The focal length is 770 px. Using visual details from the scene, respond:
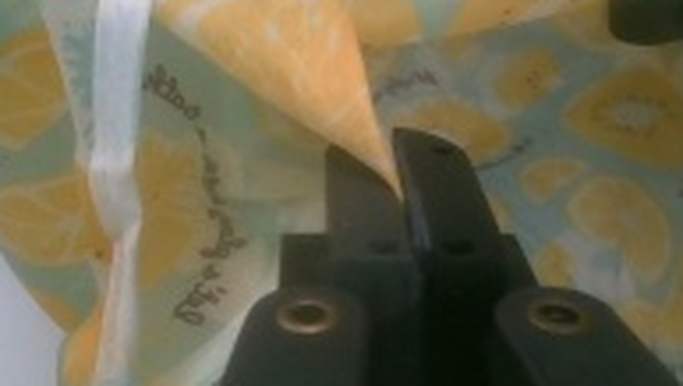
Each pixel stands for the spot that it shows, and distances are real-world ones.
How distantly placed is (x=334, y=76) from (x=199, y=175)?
39 mm

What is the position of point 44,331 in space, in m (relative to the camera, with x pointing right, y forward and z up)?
(-0.144, 0.370, -0.066)

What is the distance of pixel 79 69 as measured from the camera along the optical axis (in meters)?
0.10

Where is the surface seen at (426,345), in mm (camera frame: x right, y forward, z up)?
(9, 83, -16)

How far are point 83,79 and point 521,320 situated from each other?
65 millimetres

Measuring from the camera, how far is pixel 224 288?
0.443 ft

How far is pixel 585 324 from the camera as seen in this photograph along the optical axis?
0.07 meters

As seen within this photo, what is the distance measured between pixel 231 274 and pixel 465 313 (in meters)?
0.06

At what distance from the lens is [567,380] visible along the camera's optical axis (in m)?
0.07

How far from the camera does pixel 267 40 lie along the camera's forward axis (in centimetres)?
9.8

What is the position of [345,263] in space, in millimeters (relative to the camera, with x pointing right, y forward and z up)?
(0, 81, -7)

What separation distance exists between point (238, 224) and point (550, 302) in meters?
0.07

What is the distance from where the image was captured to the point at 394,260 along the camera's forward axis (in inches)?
3.20

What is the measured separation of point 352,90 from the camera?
0.10 m

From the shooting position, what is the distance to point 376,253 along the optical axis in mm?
83

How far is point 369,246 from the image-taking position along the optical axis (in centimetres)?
8.3
